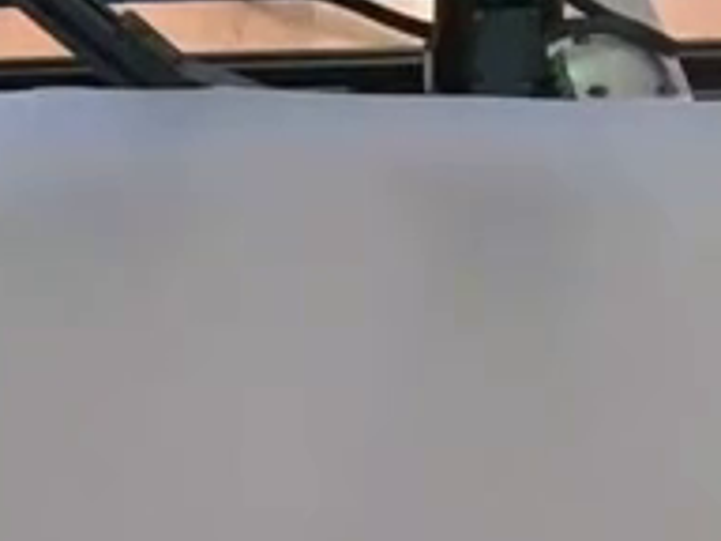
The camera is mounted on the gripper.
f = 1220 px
[request] Tell me which of the point at (174, 302) and the point at (140, 118) sits nearer to the lens. Format: JSON
[reply] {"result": "point at (174, 302)"}
[request] Along the viewing direction, how far away is the point at (155, 403) in cm? Format: JSON
[reply] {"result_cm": 41.0}
[request] How far away does the point at (568, 279) sit from the point where this was shot in cm? Format: JSON
[reply] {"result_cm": 46.2}
